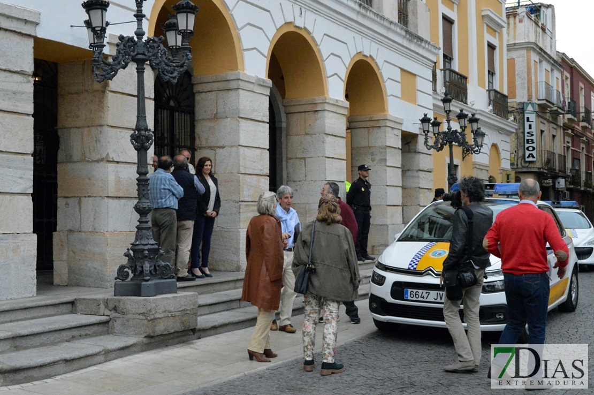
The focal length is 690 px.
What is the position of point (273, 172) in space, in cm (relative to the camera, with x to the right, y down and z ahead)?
(-53, -58, 1577)

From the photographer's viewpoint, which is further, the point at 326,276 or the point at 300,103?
the point at 300,103

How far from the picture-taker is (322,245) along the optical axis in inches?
269

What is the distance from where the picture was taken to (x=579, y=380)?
6.17 metres

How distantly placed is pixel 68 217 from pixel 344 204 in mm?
3794

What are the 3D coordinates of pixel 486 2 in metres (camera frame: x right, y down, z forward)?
(7.31, -7.51, 26.72)

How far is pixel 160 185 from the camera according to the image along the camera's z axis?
9117 mm

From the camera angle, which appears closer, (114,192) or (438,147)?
(114,192)

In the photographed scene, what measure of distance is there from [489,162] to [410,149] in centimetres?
899

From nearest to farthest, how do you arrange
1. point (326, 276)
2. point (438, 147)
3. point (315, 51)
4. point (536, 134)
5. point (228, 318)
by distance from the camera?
point (326, 276), point (228, 318), point (315, 51), point (438, 147), point (536, 134)

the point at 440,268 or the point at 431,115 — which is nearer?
the point at 440,268

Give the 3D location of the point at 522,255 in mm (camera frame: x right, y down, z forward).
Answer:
(1959, 504, 6008)

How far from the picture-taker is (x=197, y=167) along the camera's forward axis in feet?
34.3

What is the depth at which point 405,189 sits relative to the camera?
62.2 ft

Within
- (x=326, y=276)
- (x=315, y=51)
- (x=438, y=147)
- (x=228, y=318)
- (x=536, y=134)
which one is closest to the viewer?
(x=326, y=276)

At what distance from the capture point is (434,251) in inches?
322

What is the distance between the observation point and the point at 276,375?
6.65 meters

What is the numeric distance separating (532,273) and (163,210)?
4957mm

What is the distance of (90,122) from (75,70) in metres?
0.77

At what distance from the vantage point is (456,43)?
2361 cm

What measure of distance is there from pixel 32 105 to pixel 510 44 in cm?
3343

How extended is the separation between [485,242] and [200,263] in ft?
18.3

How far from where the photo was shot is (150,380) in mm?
6355
